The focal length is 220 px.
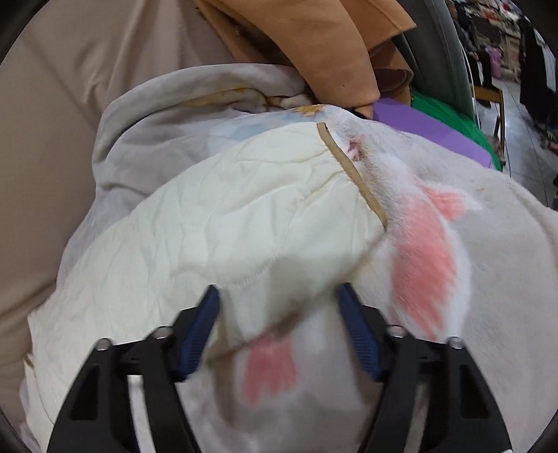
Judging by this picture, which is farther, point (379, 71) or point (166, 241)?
point (379, 71)

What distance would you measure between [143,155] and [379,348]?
0.251 meters

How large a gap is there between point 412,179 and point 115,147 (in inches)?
11.81

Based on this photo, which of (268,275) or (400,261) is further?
(268,275)

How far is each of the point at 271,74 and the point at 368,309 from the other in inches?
11.22

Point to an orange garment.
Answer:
(313, 41)

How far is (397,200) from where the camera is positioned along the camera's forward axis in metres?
0.106

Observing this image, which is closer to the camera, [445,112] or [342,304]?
[342,304]

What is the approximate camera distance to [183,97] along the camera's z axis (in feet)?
0.710

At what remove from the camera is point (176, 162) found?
187 mm

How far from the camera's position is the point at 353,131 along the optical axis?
0.479 ft

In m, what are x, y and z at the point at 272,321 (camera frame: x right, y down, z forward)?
(-0.003, 0.049, 0.105)

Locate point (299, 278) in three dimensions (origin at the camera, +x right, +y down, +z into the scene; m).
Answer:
(0.011, 0.027, 0.111)

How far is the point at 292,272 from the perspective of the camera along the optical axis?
115 millimetres

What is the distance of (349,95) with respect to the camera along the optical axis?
0.762ft

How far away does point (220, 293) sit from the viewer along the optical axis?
123 mm

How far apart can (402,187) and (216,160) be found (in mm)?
134

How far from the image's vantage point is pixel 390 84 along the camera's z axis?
27.7cm
